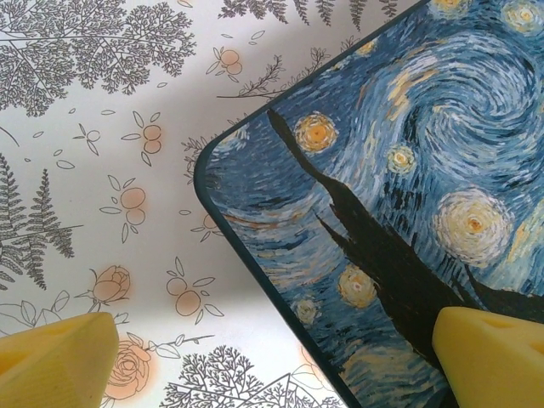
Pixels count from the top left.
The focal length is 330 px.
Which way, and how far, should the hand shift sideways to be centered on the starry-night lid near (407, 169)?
right 1.5 inches
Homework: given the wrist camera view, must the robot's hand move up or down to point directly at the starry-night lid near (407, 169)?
up
